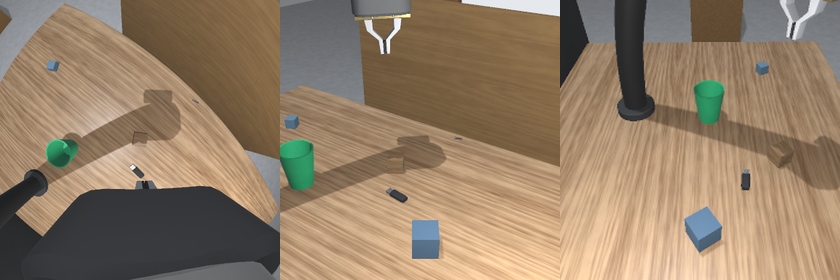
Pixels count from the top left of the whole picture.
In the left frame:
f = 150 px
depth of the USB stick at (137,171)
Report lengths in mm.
about 404 millimeters
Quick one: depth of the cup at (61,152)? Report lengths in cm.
about 37.1 centimeters
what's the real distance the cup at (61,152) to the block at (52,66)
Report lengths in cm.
about 24.6 centimeters
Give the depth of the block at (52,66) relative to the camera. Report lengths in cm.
about 33.2 centimeters
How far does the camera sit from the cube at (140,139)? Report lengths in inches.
about 14.6 inches
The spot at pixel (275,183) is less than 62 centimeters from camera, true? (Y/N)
N
